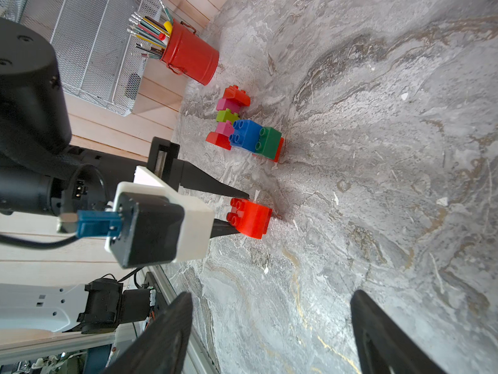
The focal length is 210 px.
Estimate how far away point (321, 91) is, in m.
0.250
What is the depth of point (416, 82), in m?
0.172
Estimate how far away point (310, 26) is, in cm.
29.2
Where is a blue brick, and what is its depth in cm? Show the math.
Pixel: (244, 138)
Edge pixels: (241, 147), (249, 120)
Span in pixels = sqrt((249 - 241)^2 + (147 - 120)^2) = 28 px
Actual span: about 3.1 cm
Depth = focal length * actual span / span in pixels = 210 * 3.1 / 28 = 23.2 cm
